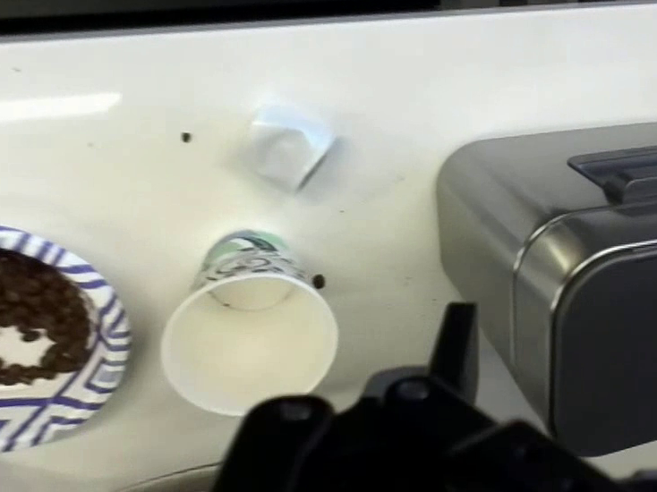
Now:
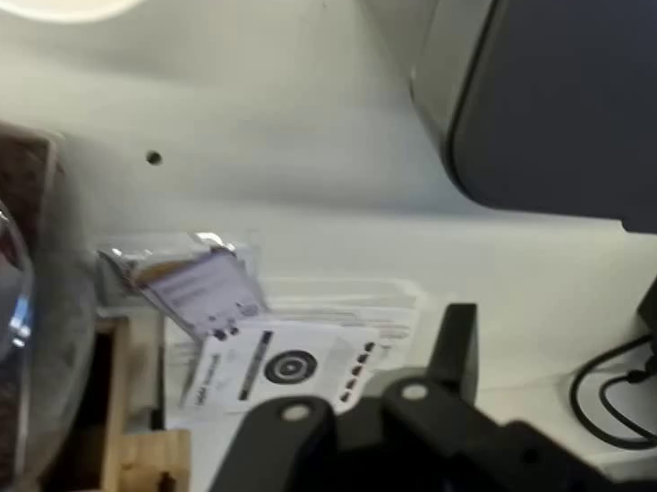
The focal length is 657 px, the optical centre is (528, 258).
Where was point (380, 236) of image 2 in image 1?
hidden
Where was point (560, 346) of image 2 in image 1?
out of view
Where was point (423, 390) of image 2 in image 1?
on the gripper
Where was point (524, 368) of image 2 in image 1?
out of view
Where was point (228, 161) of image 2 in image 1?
hidden
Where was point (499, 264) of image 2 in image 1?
hidden
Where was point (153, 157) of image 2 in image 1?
hidden
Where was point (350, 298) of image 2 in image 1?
out of view
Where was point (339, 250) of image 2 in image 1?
hidden
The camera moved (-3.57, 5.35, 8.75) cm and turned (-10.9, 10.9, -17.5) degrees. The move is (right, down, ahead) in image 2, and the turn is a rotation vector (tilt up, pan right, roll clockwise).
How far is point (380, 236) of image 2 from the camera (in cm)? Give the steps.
In image 1: hidden, so can't triangulate
Depth by eye ≈ 52.4 cm
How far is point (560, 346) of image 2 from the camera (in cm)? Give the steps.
In image 1: out of view, so can't triangulate
Depth by eye ≈ 70.8 cm
